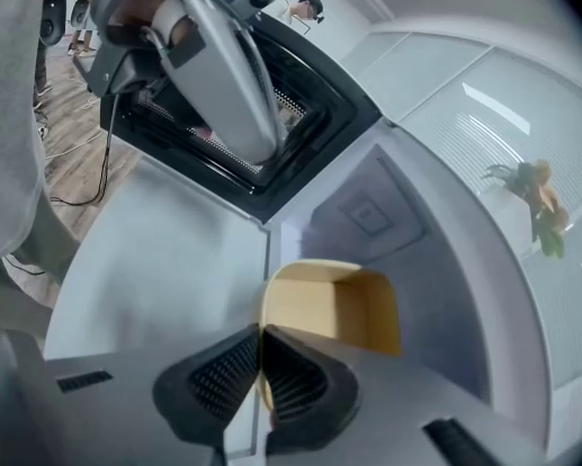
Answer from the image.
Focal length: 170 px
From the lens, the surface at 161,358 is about twelve centimetres away.
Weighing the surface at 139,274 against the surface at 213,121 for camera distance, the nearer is the surface at 213,121.
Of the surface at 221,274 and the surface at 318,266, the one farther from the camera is the surface at 221,274.
